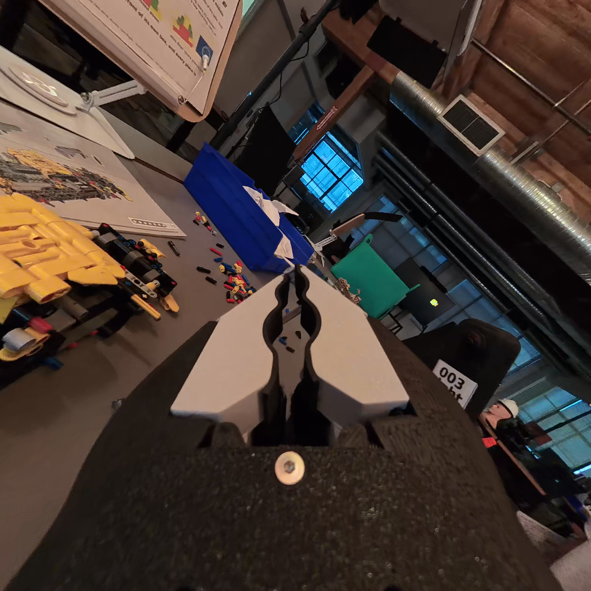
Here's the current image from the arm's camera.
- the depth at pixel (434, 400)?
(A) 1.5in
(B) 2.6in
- (B)
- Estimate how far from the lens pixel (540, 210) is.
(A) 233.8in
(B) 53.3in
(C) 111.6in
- (C)
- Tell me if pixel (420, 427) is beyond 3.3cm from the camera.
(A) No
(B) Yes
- (B)
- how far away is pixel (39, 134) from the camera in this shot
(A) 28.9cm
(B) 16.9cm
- (A)
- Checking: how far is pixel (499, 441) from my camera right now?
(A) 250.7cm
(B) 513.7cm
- (A)
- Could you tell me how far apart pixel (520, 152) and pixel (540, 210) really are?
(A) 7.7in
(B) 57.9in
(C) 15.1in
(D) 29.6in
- (D)
